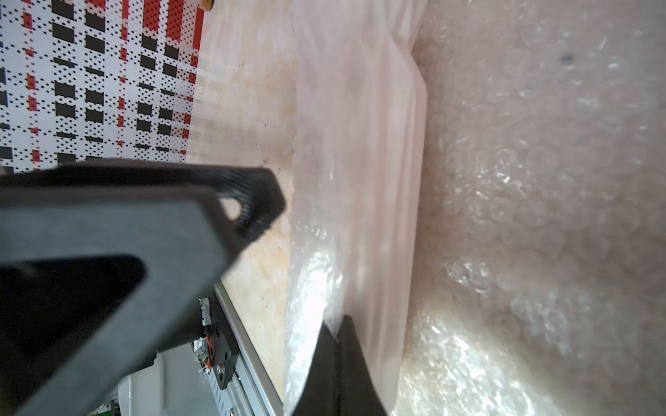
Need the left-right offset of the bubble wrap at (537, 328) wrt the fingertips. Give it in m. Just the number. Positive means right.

0.085

